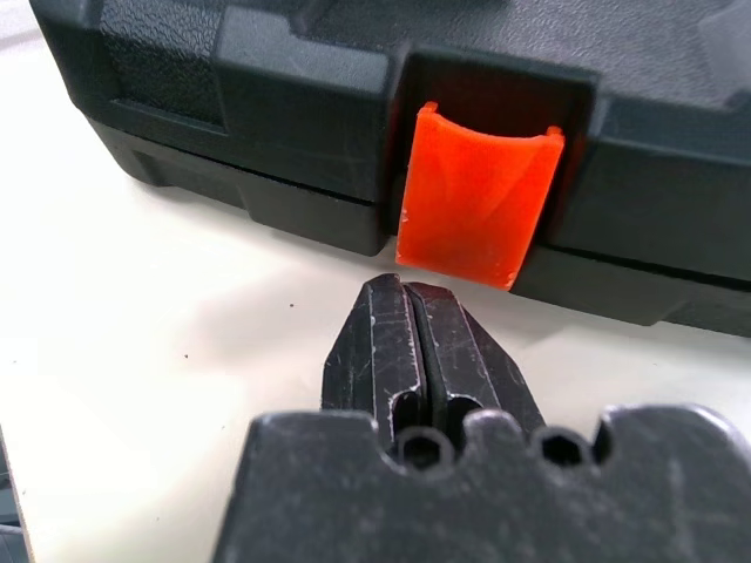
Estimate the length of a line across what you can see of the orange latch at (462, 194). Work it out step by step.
Real span ≈ 2.8 cm
Edge pixels: (405, 184), (543, 210)
Span in pixels = sqrt((543 - 405)^2 + (210 - 184)^2) = 140 px
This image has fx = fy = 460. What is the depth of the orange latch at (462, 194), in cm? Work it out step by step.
Distance = focal length * real span / span in pixels = 460 * 2.8 / 140 = 9.2 cm
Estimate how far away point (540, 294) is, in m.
0.117
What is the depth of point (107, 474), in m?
0.098
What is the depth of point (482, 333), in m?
0.074
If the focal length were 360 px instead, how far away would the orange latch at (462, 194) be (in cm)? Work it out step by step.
Distance = focal length * real span / span in pixels = 360 * 2.8 / 140 = 7.2 cm
